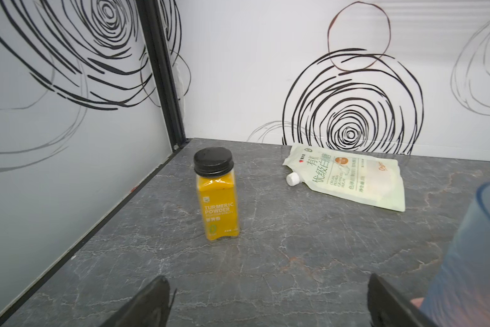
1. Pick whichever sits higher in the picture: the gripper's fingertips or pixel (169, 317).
the gripper's fingertips
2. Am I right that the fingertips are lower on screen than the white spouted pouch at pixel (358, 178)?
yes
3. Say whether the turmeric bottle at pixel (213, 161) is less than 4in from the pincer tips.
no
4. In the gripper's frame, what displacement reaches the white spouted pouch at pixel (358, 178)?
6.1in to the right; 3.8in down; 9.8in forward
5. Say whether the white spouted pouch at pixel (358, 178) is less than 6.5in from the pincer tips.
no
